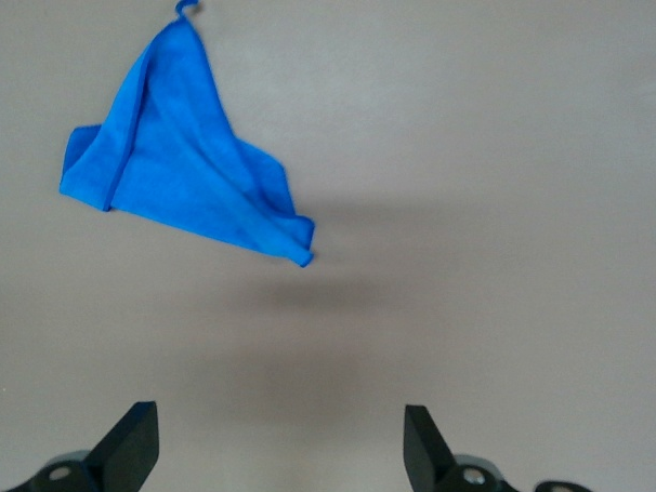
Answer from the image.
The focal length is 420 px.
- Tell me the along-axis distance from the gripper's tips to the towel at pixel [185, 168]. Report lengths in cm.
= 30.7
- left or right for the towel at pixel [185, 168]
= left
